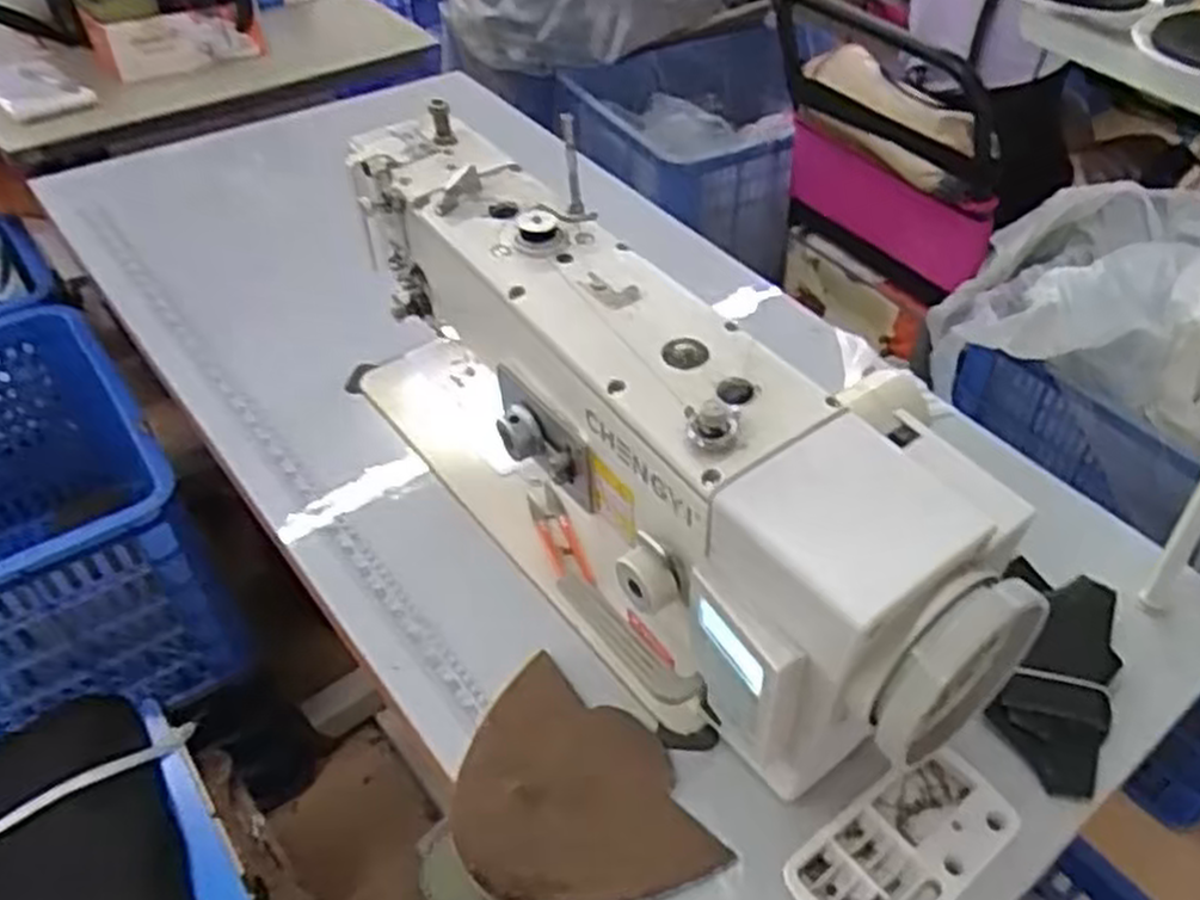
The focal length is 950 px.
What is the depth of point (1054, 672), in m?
0.652
